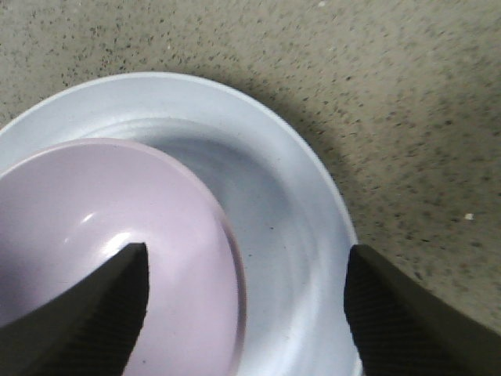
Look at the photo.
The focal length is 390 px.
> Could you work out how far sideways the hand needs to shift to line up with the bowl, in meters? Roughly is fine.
left: 0.08 metres
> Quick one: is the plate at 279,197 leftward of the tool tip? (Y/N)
N
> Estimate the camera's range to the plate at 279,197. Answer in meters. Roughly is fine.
roughly 0.18 metres
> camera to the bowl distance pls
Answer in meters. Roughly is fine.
roughly 0.19 metres
